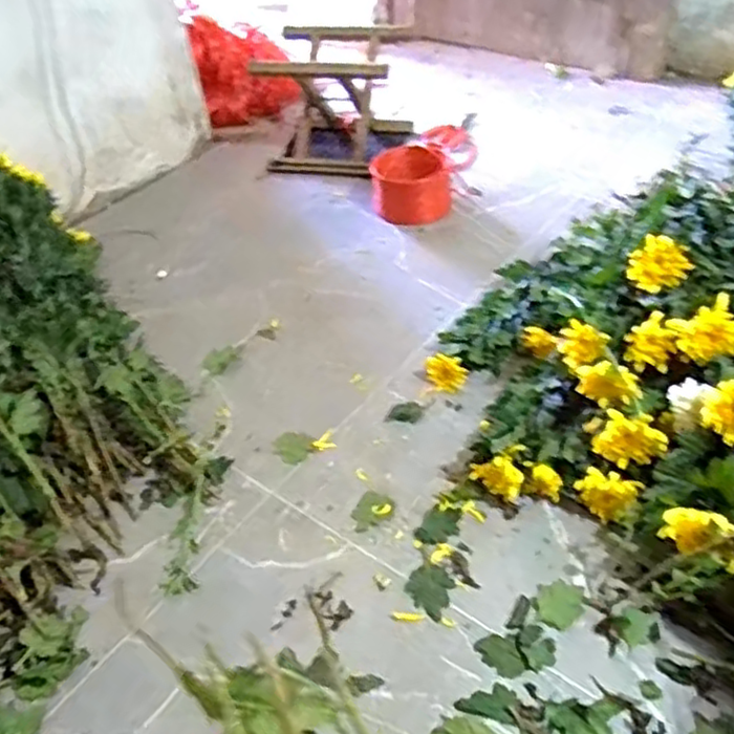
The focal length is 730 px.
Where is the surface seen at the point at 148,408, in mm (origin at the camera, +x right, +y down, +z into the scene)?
(-320, 61, 1065)

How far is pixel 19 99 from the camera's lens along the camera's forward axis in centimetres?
148.7

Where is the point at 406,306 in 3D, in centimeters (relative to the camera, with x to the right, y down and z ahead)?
(6.8, -10.5, 126.6)

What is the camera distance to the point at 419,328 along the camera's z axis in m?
1.221

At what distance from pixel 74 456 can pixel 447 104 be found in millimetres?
1264

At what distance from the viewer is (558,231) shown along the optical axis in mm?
1381

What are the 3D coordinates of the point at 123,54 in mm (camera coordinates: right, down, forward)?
(-483, -621, 1445)

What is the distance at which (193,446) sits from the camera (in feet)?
3.376

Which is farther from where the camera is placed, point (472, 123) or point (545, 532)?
point (472, 123)

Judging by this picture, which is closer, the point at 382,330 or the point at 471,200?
the point at 382,330

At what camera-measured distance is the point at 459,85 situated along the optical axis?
1.882 meters

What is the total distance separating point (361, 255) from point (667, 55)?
0.987 m

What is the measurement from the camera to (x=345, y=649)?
0.812 metres

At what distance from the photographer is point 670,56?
5.775 feet

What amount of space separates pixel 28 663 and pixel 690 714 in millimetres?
718

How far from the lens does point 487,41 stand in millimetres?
2024

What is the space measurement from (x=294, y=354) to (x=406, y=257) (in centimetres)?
32.9

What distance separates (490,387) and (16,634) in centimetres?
69.0

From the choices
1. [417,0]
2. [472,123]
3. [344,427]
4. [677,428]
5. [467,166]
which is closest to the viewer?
[677,428]

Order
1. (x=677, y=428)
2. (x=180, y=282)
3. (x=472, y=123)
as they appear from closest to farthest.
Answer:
1. (x=677, y=428)
2. (x=180, y=282)
3. (x=472, y=123)

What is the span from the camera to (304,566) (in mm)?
897

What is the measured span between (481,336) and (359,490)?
32.5 cm

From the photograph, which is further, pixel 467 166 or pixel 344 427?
pixel 467 166
